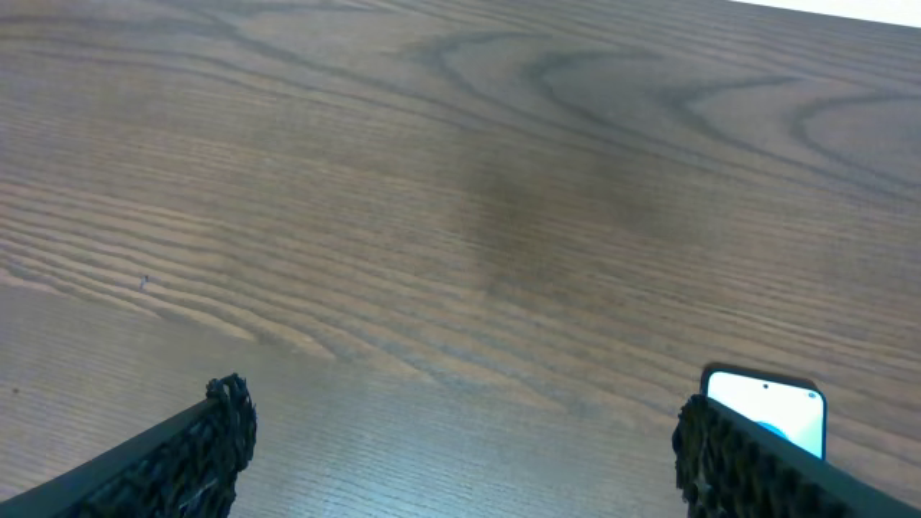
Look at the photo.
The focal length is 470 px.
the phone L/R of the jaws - Right.
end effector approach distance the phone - 16 centimeters.
